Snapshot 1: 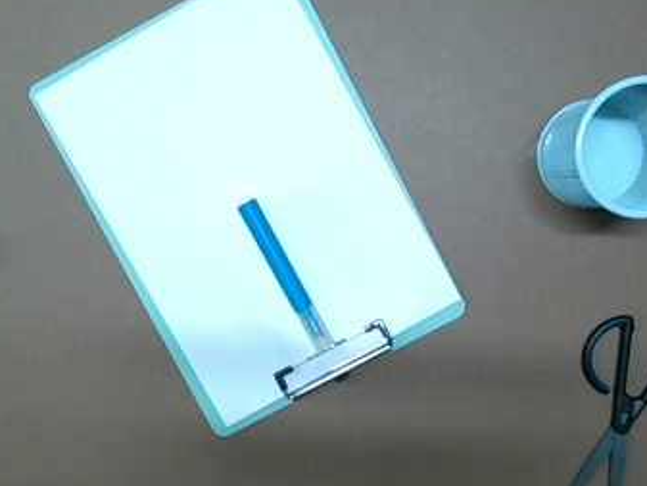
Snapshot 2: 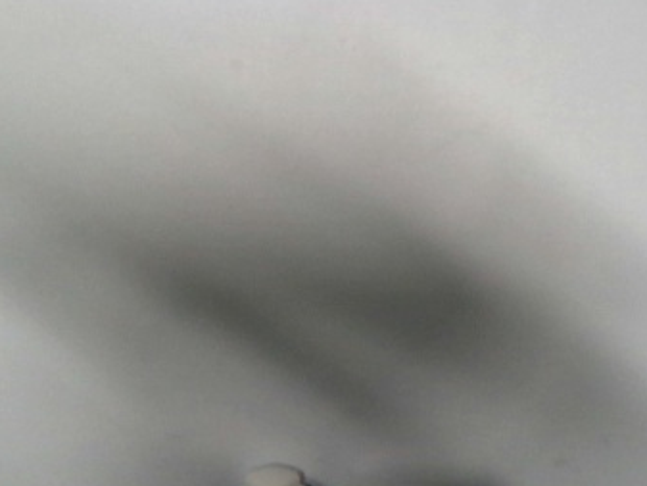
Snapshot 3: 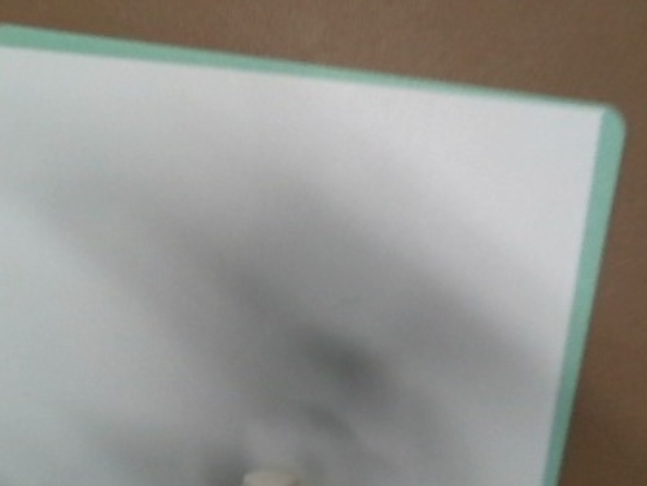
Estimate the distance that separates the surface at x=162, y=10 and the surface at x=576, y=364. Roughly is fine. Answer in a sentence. distance from the surface at x=162, y=10 to the surface at x=576, y=364 is roughly 0.19 metres
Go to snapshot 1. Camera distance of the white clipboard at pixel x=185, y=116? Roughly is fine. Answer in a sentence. The camera is separated from the white clipboard at pixel x=185, y=116 by 0.57 metres.
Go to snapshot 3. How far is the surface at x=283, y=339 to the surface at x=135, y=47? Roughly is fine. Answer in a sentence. The actual distance between the surface at x=283, y=339 and the surface at x=135, y=47 is close to 0.11 metres.
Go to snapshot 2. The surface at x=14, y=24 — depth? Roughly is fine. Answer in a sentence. Measured from the camera, the surface at x=14, y=24 is 0.15 metres away.
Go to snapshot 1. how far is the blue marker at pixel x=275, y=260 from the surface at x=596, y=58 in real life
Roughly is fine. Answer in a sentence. The straight-line distance between the surface at x=596, y=58 and the blue marker at pixel x=275, y=260 is 0.29 metres.
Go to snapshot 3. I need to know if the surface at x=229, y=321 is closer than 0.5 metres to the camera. yes
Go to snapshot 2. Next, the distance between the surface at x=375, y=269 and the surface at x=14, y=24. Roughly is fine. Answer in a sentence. Measured point to point, the surface at x=375, y=269 and the surface at x=14, y=24 are 0.09 metres apart.
